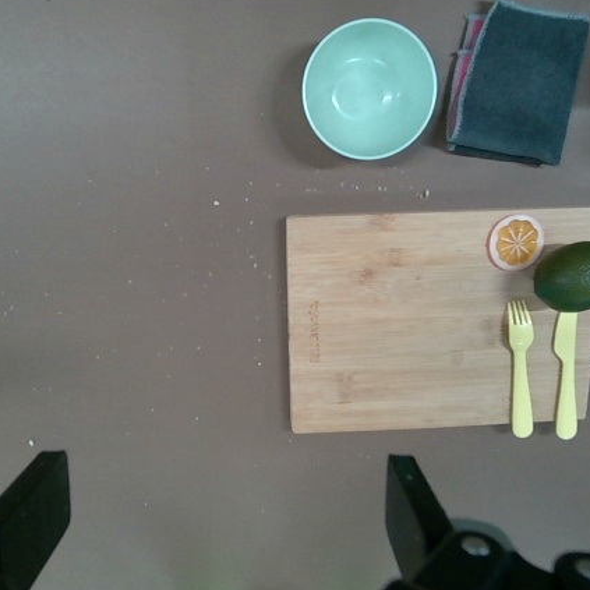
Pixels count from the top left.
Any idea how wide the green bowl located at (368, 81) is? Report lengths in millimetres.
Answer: 118 mm
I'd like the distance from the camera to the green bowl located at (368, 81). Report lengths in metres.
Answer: 0.512 m
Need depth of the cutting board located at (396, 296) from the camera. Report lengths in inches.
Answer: 22.0 in
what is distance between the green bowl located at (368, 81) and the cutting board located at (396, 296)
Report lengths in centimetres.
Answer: 21.5 cm
